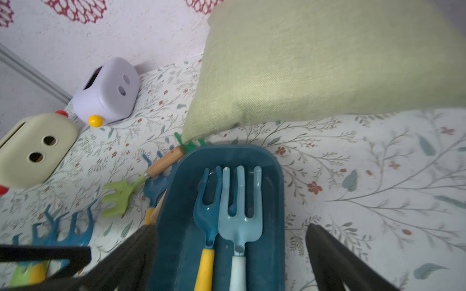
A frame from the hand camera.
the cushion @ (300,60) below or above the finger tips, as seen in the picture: Above.
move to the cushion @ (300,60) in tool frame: 91 mm to the right, 83 mm up, 182 mm forward.
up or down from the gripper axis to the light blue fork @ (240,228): Down.
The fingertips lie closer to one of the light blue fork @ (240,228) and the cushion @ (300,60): the light blue fork.
